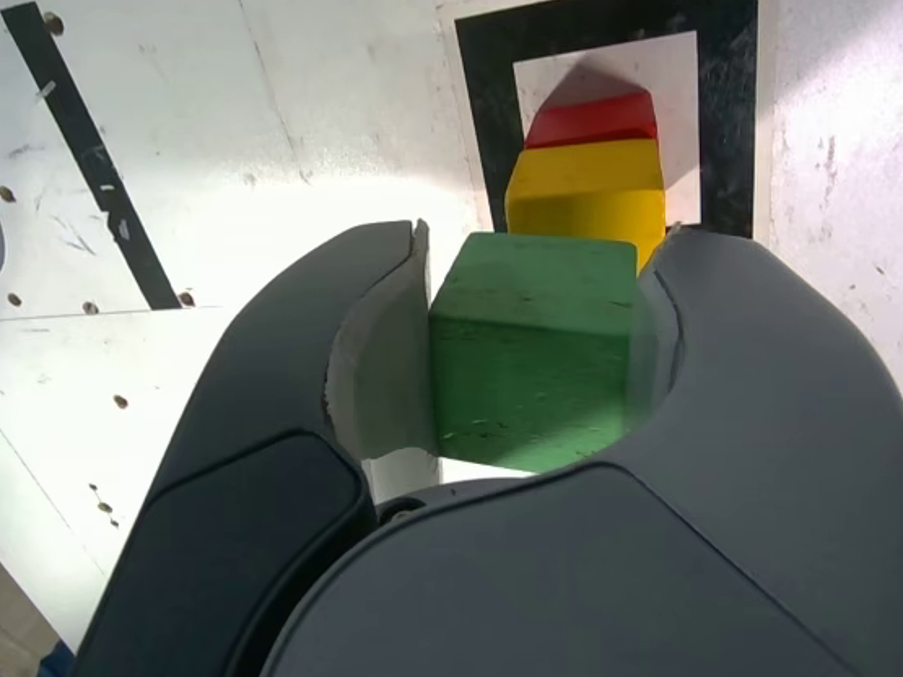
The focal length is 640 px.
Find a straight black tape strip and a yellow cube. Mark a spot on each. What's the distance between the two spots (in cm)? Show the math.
Straight black tape strip: pixel (25, 20), depth ≈ 26.5 cm
Yellow cube: pixel (596, 191), depth ≈ 16.4 cm
Offset in the image plane ≈ 23.0 cm
Depth offset = 26.5 - 16.4 = 10.1 cm
Straight-line distance = √(offset in the image plane² + depth offset²) = √(23.0² + 10.1²) = 25.1 cm
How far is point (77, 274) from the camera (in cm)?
33.5
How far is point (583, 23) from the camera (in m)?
0.215
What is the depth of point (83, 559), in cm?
49.2
